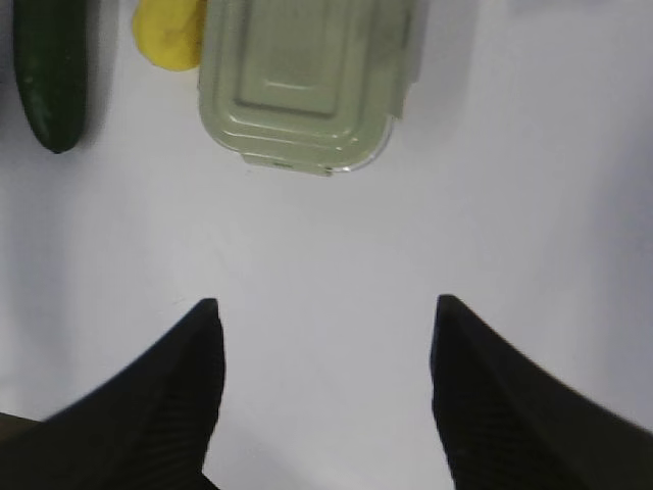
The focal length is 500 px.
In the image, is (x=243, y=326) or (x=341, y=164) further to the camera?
(x=243, y=326)

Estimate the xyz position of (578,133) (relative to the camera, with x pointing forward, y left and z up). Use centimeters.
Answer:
(27.1, -13.4, 5.0)

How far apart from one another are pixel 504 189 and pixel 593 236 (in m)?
0.05

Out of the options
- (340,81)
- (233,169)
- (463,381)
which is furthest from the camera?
(233,169)

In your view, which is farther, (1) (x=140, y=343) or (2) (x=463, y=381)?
(1) (x=140, y=343)

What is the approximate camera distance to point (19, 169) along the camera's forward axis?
1.190 feet

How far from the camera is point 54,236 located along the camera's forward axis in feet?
1.18

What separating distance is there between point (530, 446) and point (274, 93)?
217mm

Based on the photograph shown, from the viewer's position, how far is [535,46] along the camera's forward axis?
0.27 metres

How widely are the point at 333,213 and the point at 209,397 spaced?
211mm

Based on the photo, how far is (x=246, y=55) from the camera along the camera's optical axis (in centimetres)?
25.5

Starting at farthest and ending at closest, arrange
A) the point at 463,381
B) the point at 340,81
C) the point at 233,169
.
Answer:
the point at 233,169, the point at 340,81, the point at 463,381

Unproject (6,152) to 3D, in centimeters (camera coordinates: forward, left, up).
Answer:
(36.4, 23.2, 5.3)

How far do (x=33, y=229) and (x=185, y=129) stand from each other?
141 mm

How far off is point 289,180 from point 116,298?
0.499 ft

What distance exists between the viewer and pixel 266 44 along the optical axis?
0.25 meters

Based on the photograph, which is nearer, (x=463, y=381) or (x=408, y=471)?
(x=463, y=381)

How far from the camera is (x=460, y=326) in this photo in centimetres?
10.0

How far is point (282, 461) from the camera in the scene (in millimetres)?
331

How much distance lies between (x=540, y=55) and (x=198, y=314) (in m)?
0.25

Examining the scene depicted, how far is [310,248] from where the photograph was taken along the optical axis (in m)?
0.31

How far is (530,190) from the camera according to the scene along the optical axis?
0.917 ft

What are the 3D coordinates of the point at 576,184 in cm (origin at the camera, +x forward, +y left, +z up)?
(27.3, -13.4, 2.3)
